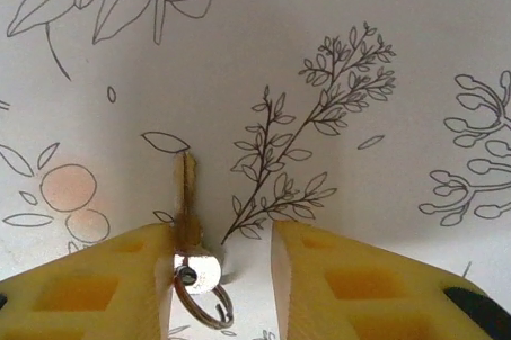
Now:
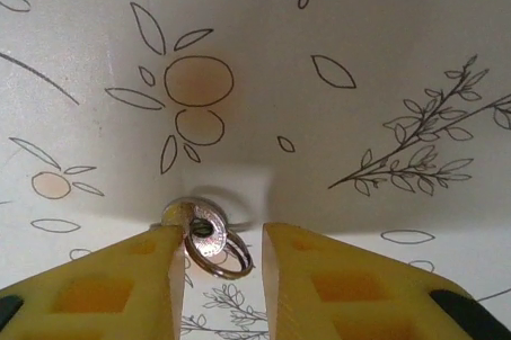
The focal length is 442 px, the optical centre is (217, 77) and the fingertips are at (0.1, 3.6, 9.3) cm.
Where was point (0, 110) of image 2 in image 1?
out of view
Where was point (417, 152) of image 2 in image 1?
[275, 183]
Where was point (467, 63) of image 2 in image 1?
[264, 94]
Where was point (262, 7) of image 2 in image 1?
[85, 112]
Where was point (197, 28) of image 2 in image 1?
[48, 145]
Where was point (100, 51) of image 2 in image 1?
out of view
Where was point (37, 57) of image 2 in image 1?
out of view
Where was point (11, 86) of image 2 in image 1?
out of view
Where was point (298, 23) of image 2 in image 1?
[117, 113]
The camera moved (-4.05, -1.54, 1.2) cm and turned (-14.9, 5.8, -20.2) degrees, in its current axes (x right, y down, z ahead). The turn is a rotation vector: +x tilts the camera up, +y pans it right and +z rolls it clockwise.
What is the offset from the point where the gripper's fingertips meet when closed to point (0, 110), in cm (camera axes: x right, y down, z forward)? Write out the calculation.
In image 1: out of view, so can't triangulate
Estimated depth: about 8.7 cm
Right of the camera = (x - centre x) * depth / focal length = (0 - 217) * 8.7 / 442 = -4.3 cm
Down from the camera = (y - centre y) * depth / focal length = (110 - 77) * 8.7 / 442 = 0.6 cm
From the fingertips = (right, down, depth) - fingertips = (-4.3, 0.6, 8.7) - (0.1, 3.6, 9.3) = (-4.4, -3.0, -0.6) cm
Would closing now pinch that exact spot? no
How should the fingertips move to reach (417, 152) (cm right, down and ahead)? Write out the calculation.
In image 1: (275, 183)
Lens distortion: small
Corrected for the turn = (275, 183) rotated by (14.9, -5.8, 20.2) degrees = (211, 73)
Parallax in x = 211 - 417 = -206 px
Pixels from centre = 211 - 217 = -6 px
Depth = (focal length * move right - pixels from centre * move ahead) / parallax = (442 * (-4.05) - (-6) * 1.2) / (-206) = (-1790.1 - (-7.2)) / (-206) = -1782.9 / (-206) = 8.7 cm
Right of the camera = (x - centre x) * depth / focal length = (417 - 217) * 8.7 / 442 = 3.9 cm
Down from the camera = (y - centre y) * depth / focal length = (152 - 77) * 8.7 / 442 = 1.5 cm
From the fingertips = (right, down, depth) - fingertips = (3.9, 1.5, 8.7) - (0.1, 3.6, 9.3) = (3.8, -2.1, -0.6) cm
Would closing now pinch that exact spot? no
